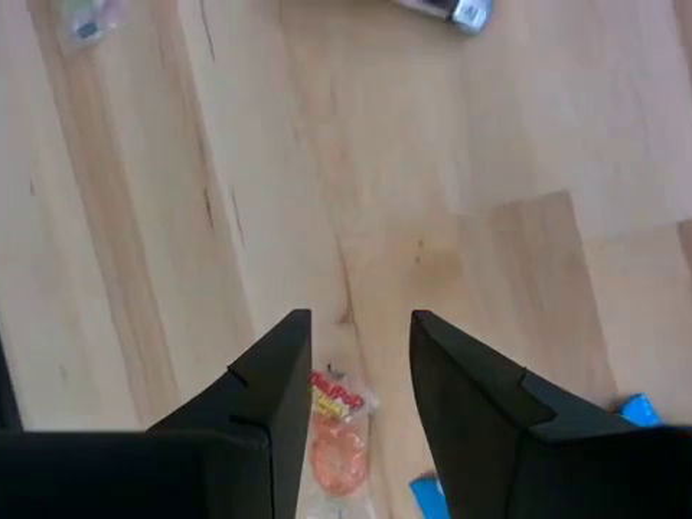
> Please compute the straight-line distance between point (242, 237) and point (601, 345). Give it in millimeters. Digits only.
145
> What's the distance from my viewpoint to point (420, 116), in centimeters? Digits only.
18.0
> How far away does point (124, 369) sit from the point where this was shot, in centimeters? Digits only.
21.7
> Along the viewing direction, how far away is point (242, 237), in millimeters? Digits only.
199
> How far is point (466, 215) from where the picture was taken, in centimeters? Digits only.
17.9
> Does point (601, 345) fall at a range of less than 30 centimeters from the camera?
yes
